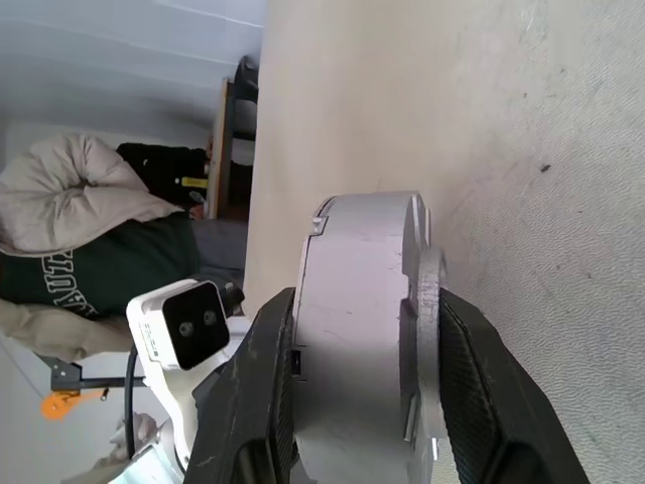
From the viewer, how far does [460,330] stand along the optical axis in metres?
0.076

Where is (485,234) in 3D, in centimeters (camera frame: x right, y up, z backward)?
(6.2, 0.2, -14.6)

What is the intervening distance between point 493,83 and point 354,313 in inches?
4.35

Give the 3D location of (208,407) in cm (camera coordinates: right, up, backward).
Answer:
(-1.8, -2.7, -6.4)

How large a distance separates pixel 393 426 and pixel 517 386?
0.98 inches

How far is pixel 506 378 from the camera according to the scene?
0.065 m

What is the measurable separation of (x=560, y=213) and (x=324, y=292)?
3.14 inches

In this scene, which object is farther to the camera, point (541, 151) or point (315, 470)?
point (541, 151)

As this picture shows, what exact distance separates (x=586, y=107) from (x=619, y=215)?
3.2 centimetres

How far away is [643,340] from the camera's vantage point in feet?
0.312

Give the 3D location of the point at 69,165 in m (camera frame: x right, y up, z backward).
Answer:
(-0.696, 0.203, -1.100)

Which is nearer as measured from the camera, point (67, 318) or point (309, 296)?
point (309, 296)

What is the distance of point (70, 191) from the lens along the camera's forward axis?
1.095 m

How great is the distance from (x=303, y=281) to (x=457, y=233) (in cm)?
9.3

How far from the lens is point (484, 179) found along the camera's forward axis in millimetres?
147

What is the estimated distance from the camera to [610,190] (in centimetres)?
10.3

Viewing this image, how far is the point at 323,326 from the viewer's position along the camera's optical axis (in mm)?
82

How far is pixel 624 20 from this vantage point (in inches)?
3.98

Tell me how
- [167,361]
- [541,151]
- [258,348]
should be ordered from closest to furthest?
[258,348]
[541,151]
[167,361]

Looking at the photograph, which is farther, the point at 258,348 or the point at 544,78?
the point at 544,78

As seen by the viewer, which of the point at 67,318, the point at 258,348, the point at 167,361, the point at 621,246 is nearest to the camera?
the point at 258,348

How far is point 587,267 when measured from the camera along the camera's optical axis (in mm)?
109

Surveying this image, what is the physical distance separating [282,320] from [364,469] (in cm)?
3.6
